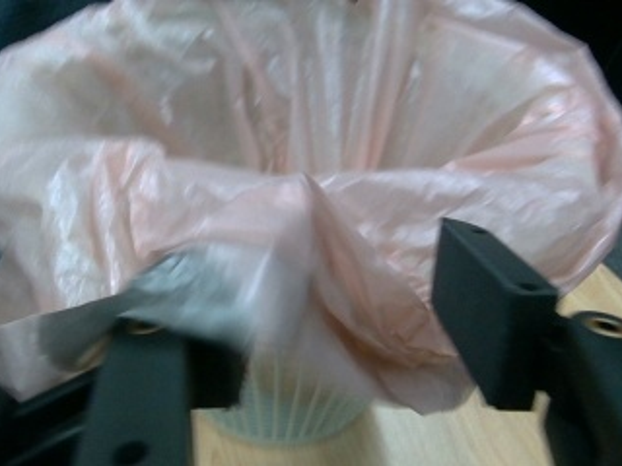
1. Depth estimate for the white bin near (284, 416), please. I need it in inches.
I'd estimate 11 in.
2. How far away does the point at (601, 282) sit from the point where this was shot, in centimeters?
Around 48 cm.
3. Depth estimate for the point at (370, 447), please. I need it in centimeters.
Around 33 cm.
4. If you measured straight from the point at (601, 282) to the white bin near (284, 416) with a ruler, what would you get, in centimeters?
Straight line: 40 cm.
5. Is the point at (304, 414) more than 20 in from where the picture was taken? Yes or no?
no
